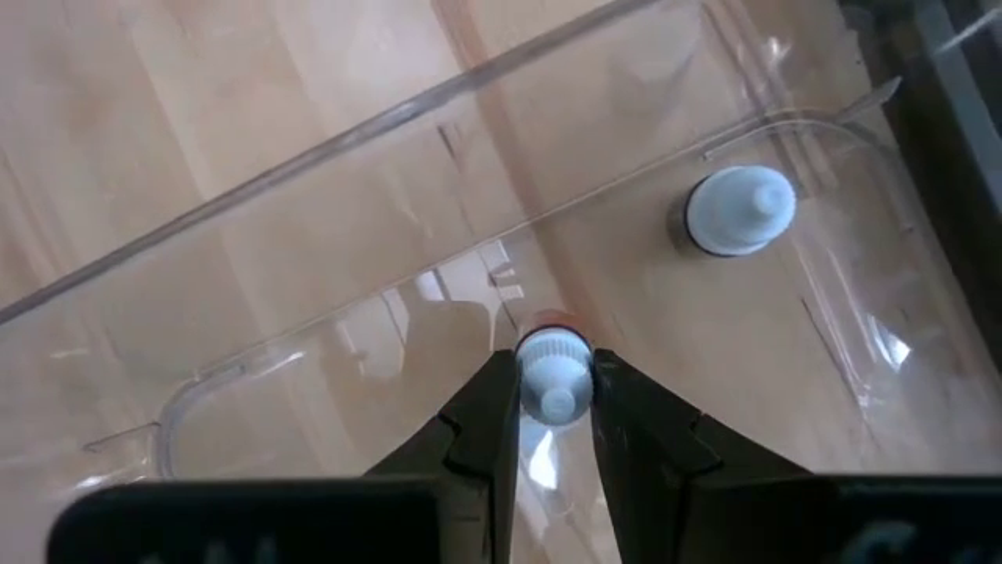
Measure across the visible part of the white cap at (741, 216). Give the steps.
Actual span ≈ 1.7 cm
Opposite edges: (741, 166), (741, 254)
Span in the image = 254 - 166 = 88 px
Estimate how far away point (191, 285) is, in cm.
15.5
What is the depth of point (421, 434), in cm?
6.9
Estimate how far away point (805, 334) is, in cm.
13.3
